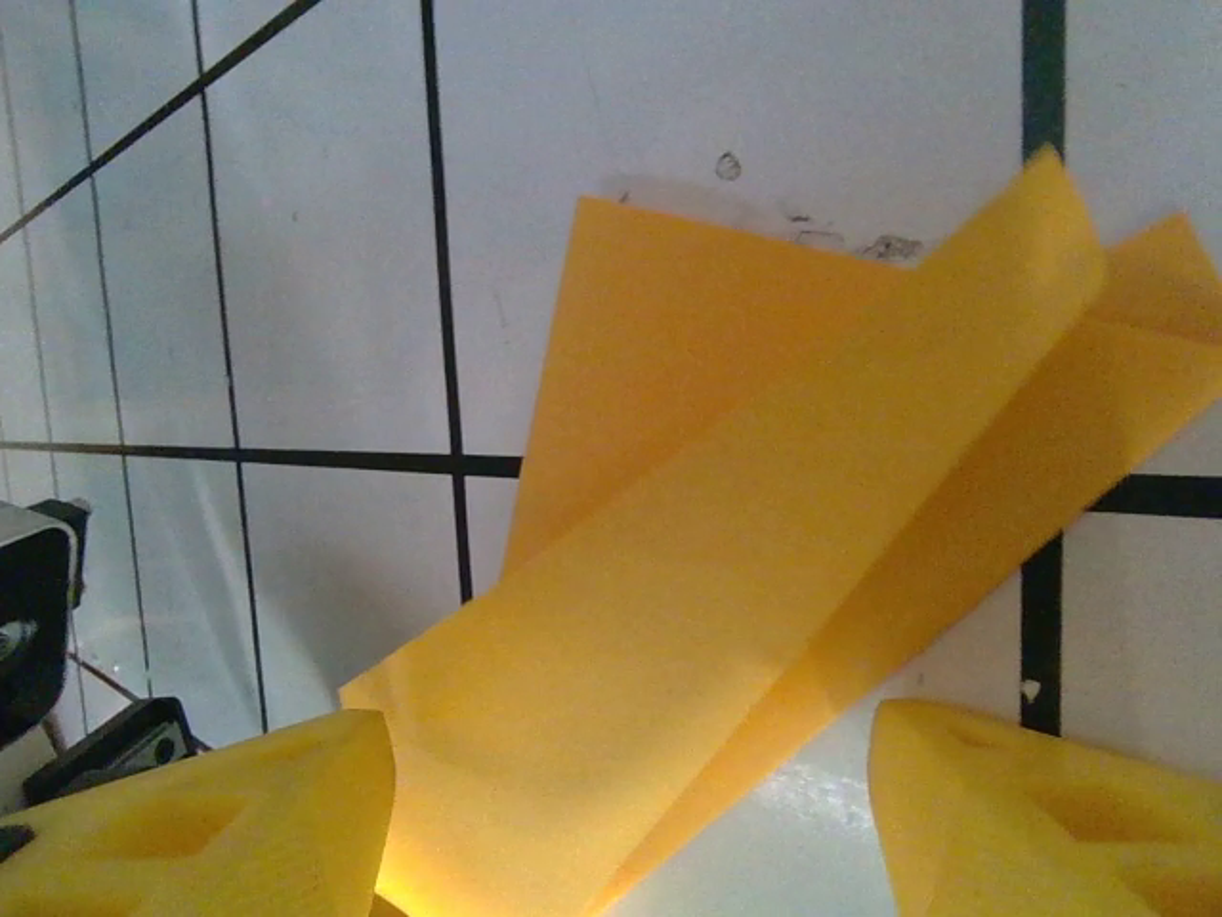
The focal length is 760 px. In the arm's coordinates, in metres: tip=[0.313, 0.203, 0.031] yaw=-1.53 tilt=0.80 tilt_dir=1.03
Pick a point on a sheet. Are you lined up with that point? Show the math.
Sheet: at (802, 574)
Where the gripper would land, going straight down: (692, 711)
Offset right in the image: about 0.017 m
Offset up in the image: about 0.020 m
Image right, in the arm's axes = (cos(yaw), sin(yaw)) = (cos(-1.53), sin(-1.53)) = (0.041, -0.999)
Image up, in the arm's axes = (-sin(yaw), cos(yaw)) = (0.999, 0.041)
Move = offset right * image right + offset up * image up = 0.017 * (0.041, -0.999) + 0.020 * (0.999, 0.041) = (0.021, -0.016) m
New position = tip + move = (0.313, 0.203) + (0.021, -0.016) = (0.334, 0.187) m
Distance to move = sqrt(0.021^2 + (-0.016)^2) = 0.026 m
Lined up (within 0.02 m)? 0.026 >= 0.02, so no
